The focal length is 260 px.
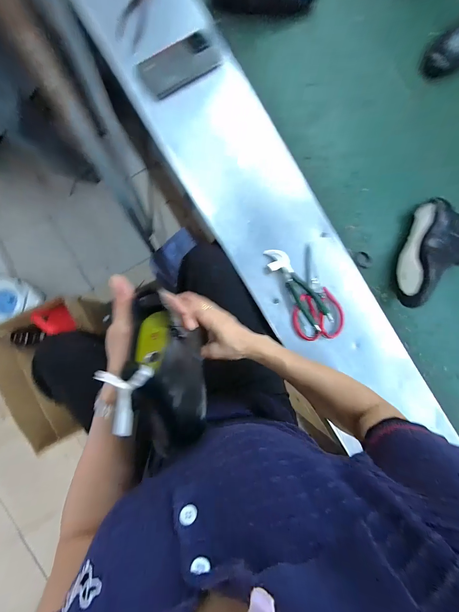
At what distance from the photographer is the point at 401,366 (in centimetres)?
55.1

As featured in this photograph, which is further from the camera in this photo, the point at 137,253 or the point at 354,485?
the point at 137,253

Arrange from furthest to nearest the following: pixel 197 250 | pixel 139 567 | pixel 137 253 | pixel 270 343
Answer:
pixel 137 253 → pixel 197 250 → pixel 270 343 → pixel 139 567

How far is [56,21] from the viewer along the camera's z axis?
0.935 ft

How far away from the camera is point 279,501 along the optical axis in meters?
0.19

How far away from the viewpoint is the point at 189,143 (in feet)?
1.73

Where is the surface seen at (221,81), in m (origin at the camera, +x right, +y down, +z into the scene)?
(-0.016, -0.474, 0.539)

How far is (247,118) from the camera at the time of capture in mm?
537

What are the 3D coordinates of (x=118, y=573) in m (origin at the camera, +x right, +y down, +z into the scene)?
(-0.082, 0.198, 0.189)

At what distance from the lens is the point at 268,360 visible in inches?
15.59

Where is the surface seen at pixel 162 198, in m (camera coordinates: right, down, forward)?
(-0.323, -0.521, 1.234)

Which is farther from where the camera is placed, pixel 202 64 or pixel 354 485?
pixel 202 64

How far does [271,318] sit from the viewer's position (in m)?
0.53

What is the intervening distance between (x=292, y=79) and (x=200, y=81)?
20.4 centimetres

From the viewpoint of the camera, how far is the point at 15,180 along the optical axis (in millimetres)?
1197

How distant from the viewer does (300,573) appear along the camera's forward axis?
15.3 centimetres

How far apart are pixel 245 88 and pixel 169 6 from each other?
0.24 m

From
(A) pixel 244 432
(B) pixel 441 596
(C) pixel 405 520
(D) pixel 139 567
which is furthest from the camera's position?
(A) pixel 244 432

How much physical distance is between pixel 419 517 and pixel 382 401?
220 mm

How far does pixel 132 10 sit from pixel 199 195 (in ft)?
1.37

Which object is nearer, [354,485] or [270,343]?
[354,485]

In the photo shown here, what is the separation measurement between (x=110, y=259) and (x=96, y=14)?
87.9cm

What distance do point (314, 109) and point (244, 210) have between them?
11.20 inches
